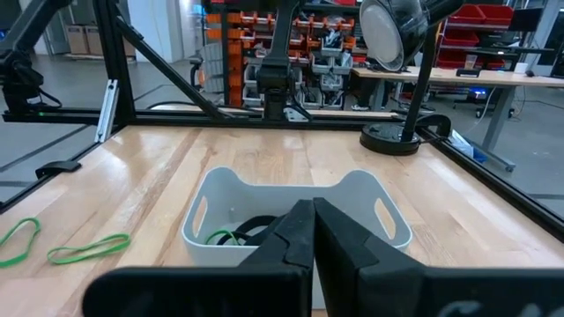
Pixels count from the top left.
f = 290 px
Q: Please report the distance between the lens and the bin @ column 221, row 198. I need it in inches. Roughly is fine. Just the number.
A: 13
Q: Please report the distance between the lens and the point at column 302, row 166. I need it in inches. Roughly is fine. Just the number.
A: 21
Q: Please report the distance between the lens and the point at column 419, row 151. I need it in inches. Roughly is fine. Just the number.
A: 24
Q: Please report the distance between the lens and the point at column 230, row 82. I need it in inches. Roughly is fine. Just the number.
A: 100
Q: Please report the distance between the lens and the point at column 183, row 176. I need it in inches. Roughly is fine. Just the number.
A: 19
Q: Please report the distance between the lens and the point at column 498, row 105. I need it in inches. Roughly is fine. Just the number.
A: 99
